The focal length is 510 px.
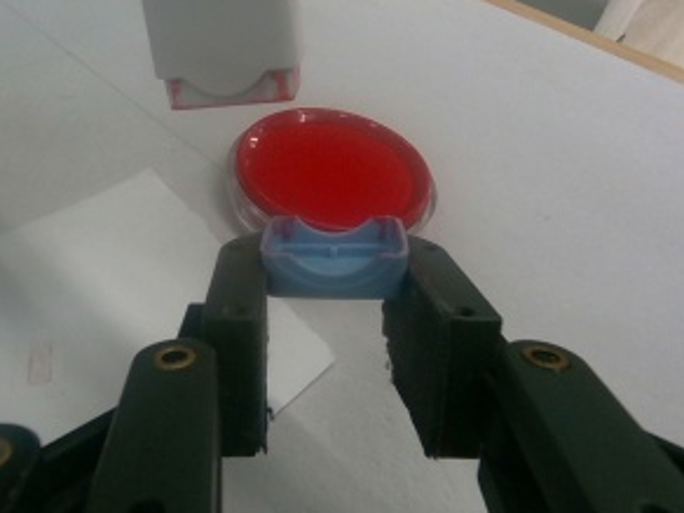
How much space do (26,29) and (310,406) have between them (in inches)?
9.66

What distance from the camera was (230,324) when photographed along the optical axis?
62 millimetres

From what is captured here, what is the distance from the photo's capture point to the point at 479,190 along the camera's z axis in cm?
22.6

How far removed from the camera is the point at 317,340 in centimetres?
15.5

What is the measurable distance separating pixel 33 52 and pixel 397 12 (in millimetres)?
229

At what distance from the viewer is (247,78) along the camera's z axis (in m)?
0.082

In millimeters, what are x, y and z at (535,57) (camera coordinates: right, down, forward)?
(121, -126, 335)

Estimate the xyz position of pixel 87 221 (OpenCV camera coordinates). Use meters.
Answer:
(-0.088, -0.012, 0.167)

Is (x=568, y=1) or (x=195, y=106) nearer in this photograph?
(x=195, y=106)

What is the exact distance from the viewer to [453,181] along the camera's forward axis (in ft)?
0.745

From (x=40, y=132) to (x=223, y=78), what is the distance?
0.152 metres

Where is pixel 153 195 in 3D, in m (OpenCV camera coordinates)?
(-0.070, -0.023, 0.182)

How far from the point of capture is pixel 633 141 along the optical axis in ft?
0.927

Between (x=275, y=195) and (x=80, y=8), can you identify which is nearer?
(x=275, y=195)

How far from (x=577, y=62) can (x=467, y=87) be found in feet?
0.331

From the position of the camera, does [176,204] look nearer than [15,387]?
No

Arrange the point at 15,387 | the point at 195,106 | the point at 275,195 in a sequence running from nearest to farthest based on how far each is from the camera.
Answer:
the point at 195,106 → the point at 15,387 → the point at 275,195

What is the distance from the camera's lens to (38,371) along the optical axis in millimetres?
129

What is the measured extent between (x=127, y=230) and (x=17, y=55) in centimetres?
13.4

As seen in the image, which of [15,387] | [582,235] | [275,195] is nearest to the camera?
[15,387]

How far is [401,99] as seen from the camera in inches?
10.53

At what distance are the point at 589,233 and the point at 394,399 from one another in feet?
0.406

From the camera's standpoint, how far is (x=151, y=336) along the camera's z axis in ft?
0.471
